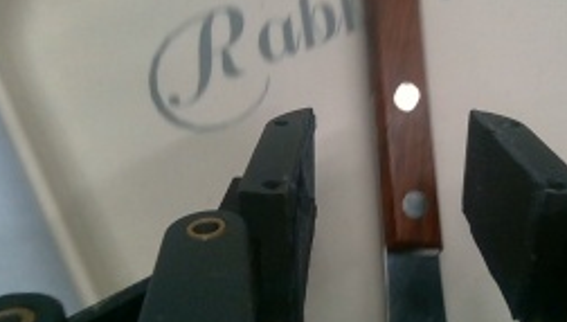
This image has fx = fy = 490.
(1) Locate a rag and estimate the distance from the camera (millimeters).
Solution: Rag not visible.
